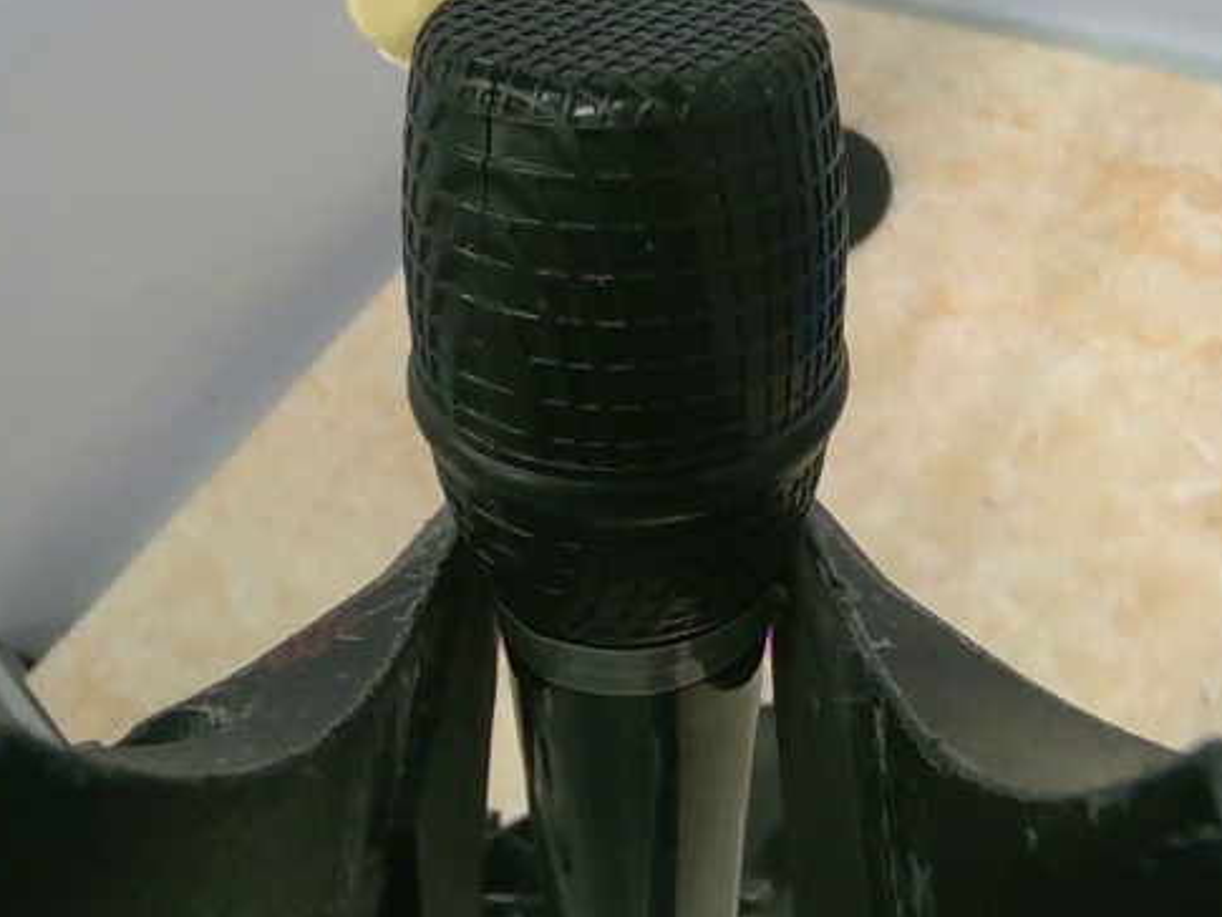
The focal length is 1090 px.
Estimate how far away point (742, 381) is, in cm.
9.9
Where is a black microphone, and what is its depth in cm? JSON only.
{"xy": [626, 159], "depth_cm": 8.6}
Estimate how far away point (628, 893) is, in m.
0.14
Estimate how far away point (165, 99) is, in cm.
68.1
